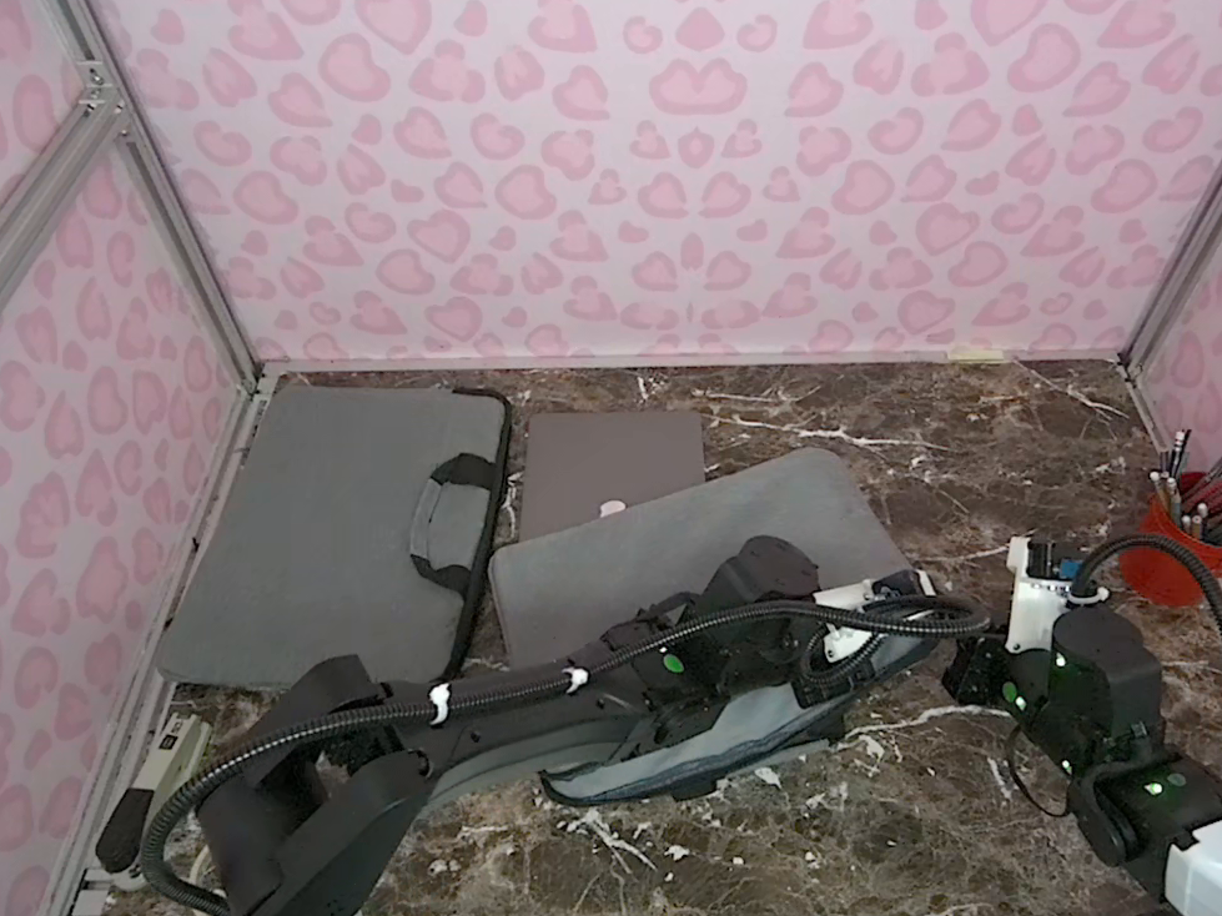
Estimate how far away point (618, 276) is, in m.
1.170
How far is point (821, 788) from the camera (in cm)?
88.0
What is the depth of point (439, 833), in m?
0.857
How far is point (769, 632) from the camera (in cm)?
63.8
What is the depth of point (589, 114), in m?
1.013
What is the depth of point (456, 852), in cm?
84.5
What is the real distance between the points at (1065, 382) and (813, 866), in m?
0.712
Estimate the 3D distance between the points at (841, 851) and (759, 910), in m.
0.092
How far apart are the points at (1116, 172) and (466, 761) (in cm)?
97.7
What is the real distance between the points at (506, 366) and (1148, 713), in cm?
86.2
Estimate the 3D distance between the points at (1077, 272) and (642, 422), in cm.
58.1
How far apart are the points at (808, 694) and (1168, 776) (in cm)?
25.0
